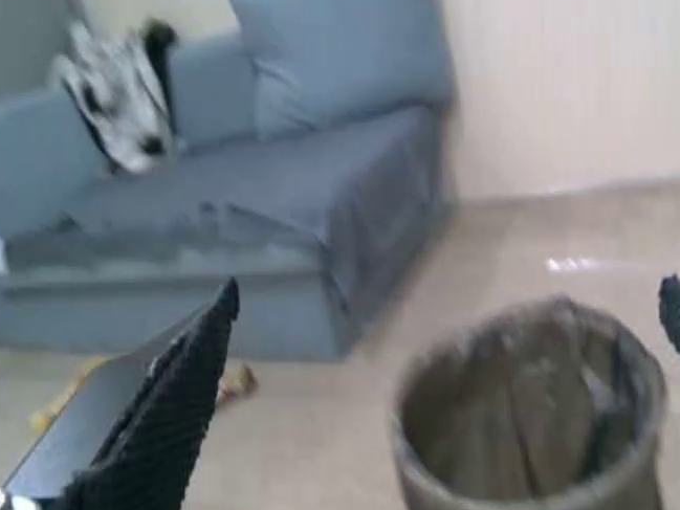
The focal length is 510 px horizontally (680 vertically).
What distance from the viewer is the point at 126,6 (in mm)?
2169

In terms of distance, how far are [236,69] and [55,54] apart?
819mm

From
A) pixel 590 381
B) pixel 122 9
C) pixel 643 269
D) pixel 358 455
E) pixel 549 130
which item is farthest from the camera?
pixel 122 9

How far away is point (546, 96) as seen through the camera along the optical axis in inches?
62.08

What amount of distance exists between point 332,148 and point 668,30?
0.984 metres

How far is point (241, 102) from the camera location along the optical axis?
193.0cm

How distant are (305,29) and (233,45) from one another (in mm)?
330

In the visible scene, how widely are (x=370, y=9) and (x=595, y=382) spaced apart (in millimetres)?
1261

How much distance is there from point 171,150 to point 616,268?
159.4 centimetres

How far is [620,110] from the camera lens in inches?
58.82

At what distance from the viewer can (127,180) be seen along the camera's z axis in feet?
6.244

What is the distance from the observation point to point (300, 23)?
1.683 metres

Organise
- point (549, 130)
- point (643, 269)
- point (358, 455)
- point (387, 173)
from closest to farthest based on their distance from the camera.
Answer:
point (358, 455) < point (643, 269) < point (387, 173) < point (549, 130)

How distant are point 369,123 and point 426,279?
43.8cm

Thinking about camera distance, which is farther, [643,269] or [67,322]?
[67,322]

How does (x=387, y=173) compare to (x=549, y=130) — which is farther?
(x=549, y=130)

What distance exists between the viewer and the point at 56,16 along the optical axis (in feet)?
7.221

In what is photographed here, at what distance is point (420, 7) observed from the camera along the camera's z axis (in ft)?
5.155

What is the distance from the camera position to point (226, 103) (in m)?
1.965

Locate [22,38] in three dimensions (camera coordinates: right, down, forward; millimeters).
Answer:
(-1178, -607, 2098)

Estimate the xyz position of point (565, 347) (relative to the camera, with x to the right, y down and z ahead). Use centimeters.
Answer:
(24.5, 7.5, 53.4)

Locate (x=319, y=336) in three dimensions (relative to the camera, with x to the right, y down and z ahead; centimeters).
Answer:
(-4.5, 14.5, 121.6)
